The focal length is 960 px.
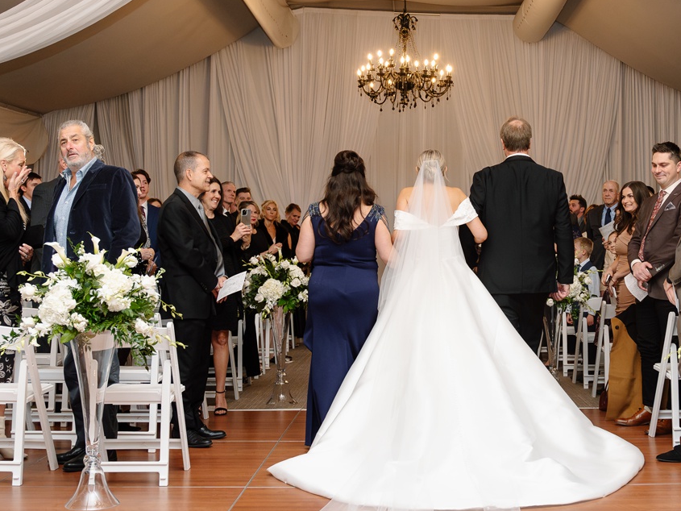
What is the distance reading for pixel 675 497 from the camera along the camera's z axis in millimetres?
3957

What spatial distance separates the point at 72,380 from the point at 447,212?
2055 mm

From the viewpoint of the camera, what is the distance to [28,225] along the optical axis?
6.14 metres

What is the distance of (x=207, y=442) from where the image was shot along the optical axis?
216 inches

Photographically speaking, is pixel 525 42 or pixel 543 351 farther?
pixel 525 42

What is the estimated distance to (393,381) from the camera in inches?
173

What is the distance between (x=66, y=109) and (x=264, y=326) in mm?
5581

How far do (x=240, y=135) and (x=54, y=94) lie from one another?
7.85ft

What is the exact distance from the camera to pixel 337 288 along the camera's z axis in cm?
523

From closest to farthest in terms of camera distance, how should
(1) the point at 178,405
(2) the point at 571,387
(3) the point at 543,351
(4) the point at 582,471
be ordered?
1. (4) the point at 582,471
2. (1) the point at 178,405
3. (2) the point at 571,387
4. (3) the point at 543,351

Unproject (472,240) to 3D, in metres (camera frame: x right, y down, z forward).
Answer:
(0.88, -0.10, 6.30)

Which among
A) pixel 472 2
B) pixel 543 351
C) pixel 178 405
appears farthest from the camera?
pixel 472 2

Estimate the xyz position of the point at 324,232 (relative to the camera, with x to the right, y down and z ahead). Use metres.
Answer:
(-0.08, -0.13, 5.24)

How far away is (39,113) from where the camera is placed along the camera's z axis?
13.2m

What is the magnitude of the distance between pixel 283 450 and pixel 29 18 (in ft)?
8.34

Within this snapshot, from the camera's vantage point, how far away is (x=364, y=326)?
5.25 metres

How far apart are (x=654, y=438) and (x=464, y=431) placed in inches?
73.5

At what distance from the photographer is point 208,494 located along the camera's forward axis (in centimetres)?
426

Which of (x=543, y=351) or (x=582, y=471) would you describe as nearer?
(x=582, y=471)

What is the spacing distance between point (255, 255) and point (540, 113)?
5.71 m

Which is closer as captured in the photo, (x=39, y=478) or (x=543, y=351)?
(x=39, y=478)

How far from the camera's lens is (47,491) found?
4393mm

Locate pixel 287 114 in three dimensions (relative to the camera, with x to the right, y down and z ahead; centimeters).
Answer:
(-72, -195, 1333)
